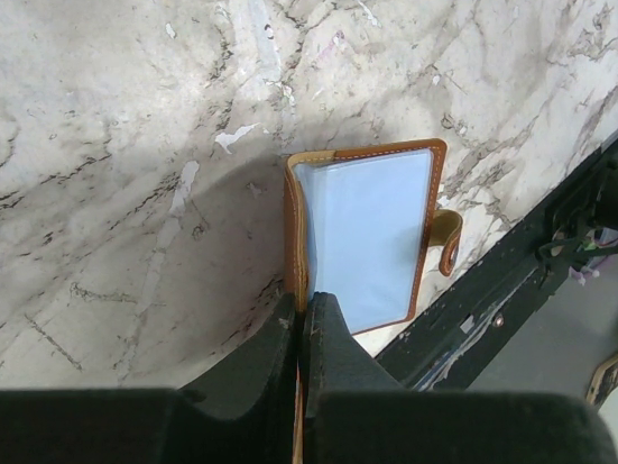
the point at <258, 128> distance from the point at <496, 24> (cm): 18
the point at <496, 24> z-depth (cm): 29
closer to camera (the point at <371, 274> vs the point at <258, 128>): point at <258, 128>
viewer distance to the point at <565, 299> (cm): 52
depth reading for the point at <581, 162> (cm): 44
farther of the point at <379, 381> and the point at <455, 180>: point at <455, 180>
